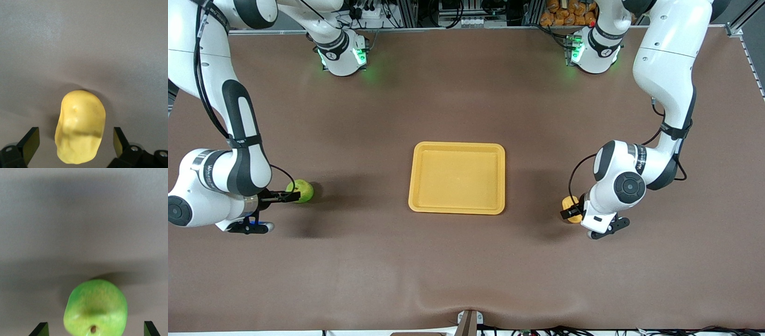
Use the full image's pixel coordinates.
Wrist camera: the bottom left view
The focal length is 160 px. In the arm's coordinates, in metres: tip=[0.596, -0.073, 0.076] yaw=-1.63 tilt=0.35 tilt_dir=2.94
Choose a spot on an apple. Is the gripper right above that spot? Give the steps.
Apple: at (95, 313)
Where the gripper would land: (97, 313)
Gap right in the picture ≈ -0.002 m
Gap up in the picture ≈ -0.001 m
Picture right, in the arm's axes = (cos(yaw), sin(yaw)) = (cos(-1.63), sin(-1.63)) = (-0.059, -0.998)
Picture up, in the arm's axes = (-sin(yaw), cos(yaw)) = (0.998, -0.059)
Move = gap right × picture right + gap up × picture up = -0.002 × (-0.059, -0.998) + (-0.001) × (0.998, -0.059) = (-0.001, 0.002) m
Target = tip + move = (0.596, -0.073) + (-0.001, 0.002) = (0.595, -0.071) m
Length of the move = √((-0.001)² + 0.002²) = 0.002 m
Lined up (within 0.02 m)? 0.002 < 0.02, so yes
